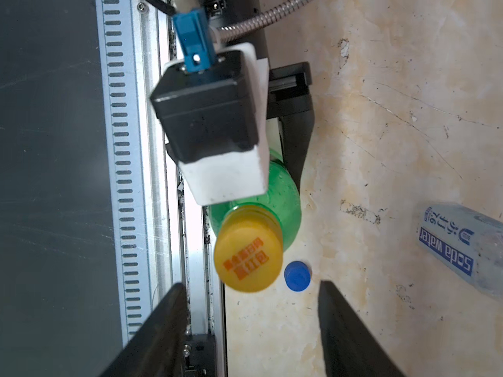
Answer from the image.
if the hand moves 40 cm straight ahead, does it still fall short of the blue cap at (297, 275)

Nope.

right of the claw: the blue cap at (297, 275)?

Yep.

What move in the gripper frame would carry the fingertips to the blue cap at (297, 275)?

Right 5.4 cm / down 18.6 cm / forward 16.7 cm.

